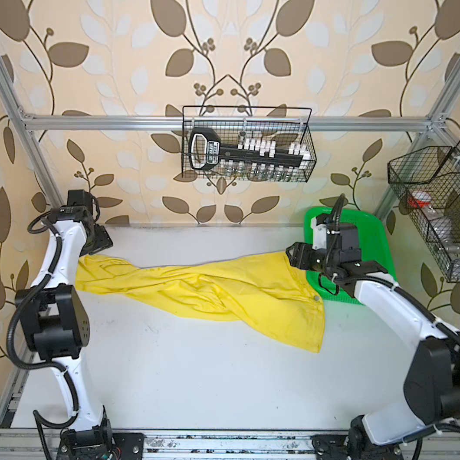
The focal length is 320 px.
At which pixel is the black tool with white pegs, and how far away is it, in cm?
(207, 150), 85.8 cm
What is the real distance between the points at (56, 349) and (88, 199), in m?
0.38
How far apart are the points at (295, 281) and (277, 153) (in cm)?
41.4
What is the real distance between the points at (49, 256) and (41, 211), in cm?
59.8
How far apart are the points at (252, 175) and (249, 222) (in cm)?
35.1
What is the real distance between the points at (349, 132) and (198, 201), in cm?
53.9
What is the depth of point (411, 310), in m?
0.52
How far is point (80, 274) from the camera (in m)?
1.05
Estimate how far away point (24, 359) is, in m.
0.94
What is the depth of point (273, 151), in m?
0.83
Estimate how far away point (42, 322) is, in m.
0.54
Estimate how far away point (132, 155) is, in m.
1.03
